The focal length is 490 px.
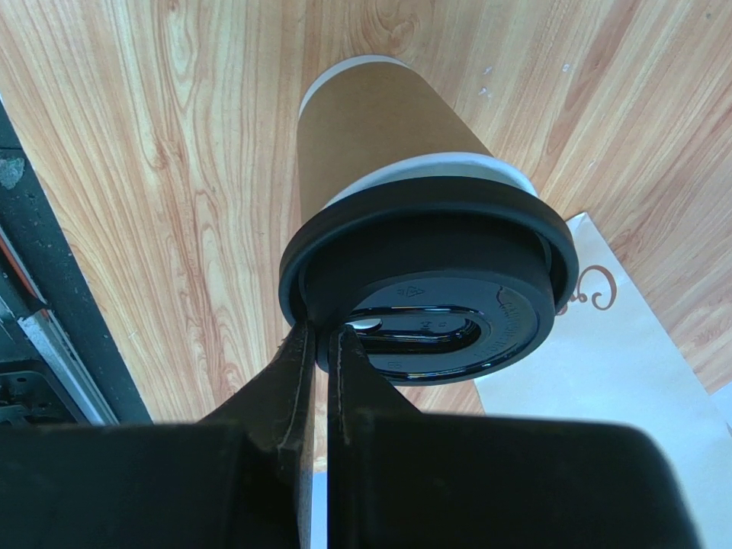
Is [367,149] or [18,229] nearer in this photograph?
[367,149]

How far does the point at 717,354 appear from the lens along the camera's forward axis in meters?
0.592

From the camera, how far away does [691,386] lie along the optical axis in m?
0.259

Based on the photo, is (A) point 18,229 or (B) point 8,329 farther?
(B) point 8,329

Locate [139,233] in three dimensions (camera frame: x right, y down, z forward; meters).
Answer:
(-0.123, -0.022, 0.257)

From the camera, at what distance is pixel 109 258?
26.4 centimetres

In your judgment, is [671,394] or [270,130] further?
[671,394]

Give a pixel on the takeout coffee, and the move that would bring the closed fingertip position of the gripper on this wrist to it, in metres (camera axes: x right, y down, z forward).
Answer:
[377,126], offset (0.018, -0.064, 0.010)

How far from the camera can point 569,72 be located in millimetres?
244

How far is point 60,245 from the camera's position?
0.270 metres

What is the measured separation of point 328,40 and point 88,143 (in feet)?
0.380

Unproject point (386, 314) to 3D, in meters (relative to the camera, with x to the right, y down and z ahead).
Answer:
(0.005, 0.011, 0.141)

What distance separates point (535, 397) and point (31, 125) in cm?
29.7

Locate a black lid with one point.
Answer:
(434, 269)

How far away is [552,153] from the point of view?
284 mm

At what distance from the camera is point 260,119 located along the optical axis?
222 mm

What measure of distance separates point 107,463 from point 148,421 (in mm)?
473

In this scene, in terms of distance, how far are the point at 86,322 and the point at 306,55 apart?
0.244 metres

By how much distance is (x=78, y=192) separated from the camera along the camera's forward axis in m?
0.227
